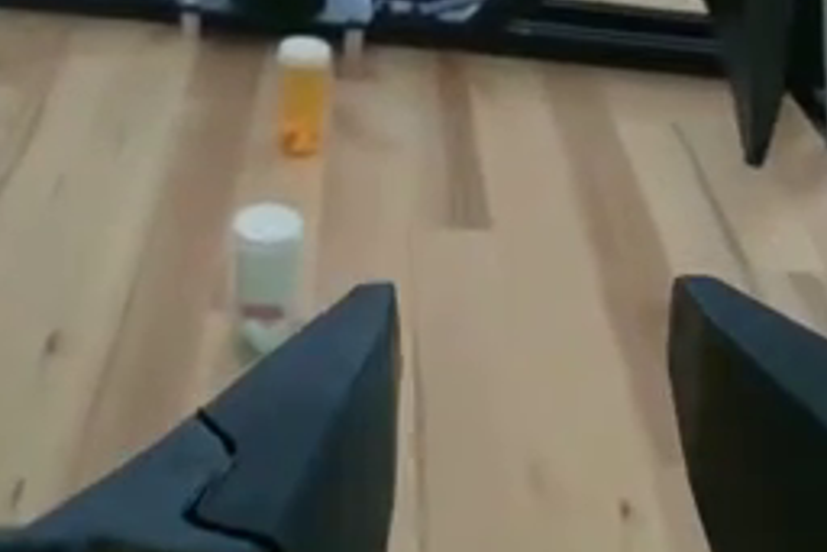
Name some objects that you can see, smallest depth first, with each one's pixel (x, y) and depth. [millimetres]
- white bottle: [266, 237], 406 mm
- orange pill bottle: [305, 62], 557 mm

